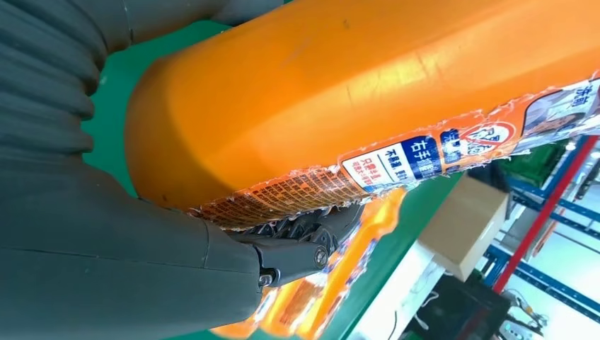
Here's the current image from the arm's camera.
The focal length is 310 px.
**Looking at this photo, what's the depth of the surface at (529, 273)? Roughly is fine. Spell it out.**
One hundred ninety-eight centimetres

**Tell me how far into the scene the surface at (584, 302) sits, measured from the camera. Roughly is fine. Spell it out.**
One hundred eighty-one centimetres

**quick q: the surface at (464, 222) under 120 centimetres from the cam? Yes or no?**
Yes

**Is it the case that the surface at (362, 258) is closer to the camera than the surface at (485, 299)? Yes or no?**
Yes

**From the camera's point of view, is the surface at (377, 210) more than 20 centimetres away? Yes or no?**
Yes

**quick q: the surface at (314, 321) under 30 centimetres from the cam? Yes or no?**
No

